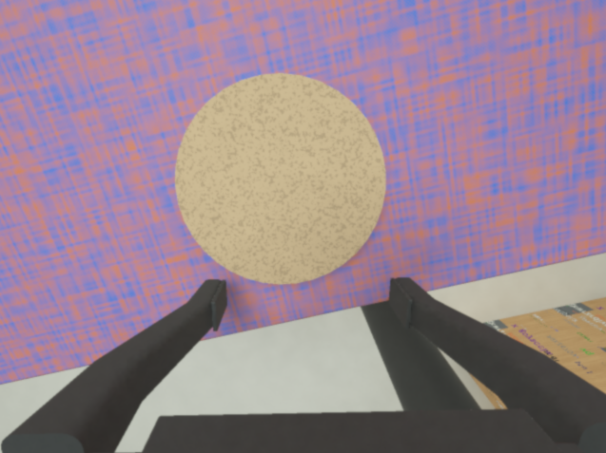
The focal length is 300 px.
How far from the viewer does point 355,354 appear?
4.156 feet

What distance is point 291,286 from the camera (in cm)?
15.1

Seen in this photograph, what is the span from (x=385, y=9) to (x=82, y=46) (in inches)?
4.99

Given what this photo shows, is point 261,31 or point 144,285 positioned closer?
point 261,31

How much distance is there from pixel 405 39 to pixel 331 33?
3.1cm

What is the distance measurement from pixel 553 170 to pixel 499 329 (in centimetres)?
130.3

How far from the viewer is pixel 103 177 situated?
0.134 metres

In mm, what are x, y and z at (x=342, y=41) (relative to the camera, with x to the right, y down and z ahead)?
(16, -77, 123)

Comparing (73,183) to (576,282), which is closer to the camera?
(73,183)

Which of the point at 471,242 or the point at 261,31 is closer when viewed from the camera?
the point at 261,31

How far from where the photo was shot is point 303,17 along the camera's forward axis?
12.0 cm

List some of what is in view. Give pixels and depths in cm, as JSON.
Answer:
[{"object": "coaster", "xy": [280, 179], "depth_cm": 13.3}]

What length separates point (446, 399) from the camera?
364 mm

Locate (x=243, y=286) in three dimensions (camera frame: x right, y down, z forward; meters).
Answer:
(-0.031, 0.031, 0.150)

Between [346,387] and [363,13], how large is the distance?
144.0cm

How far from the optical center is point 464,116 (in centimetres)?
13.3

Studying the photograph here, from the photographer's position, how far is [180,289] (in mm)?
150

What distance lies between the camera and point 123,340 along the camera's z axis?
0.513 feet
